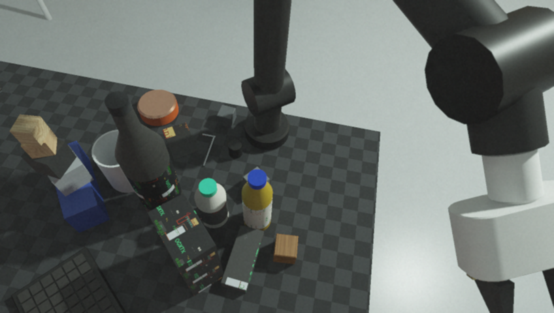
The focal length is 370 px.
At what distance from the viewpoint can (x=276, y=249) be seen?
0.651m

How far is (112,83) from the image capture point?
89.6 cm

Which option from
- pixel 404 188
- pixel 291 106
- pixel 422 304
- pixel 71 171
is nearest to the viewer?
pixel 71 171

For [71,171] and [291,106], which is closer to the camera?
[71,171]

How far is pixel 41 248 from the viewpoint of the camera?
2.210 ft

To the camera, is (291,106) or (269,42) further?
(291,106)

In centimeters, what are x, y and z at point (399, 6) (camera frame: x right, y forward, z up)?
(11.0, 33.3, 13.5)

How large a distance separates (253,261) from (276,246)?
49 millimetres

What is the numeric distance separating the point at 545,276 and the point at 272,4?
0.454 metres

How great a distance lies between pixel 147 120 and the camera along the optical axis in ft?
2.685

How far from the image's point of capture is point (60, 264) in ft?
2.120

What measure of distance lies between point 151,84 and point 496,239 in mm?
1687

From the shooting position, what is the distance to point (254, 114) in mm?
723

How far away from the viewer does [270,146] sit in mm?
796

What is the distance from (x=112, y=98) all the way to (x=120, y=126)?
42 millimetres

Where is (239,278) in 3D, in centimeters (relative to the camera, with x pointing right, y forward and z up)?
(-6.4, 63.7, -20.9)

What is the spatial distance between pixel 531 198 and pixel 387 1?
2144mm

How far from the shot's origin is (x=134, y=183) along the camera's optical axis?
59.8 cm

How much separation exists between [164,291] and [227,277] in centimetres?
11.3

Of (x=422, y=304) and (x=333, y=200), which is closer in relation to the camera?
(x=333, y=200)

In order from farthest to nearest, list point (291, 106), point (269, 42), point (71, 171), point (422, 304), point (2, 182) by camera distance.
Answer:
point (291, 106) > point (422, 304) > point (2, 182) > point (71, 171) > point (269, 42)

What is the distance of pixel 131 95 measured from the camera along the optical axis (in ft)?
2.882

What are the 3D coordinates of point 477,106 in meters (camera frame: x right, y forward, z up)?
(0.157, 0.292, 0.039)
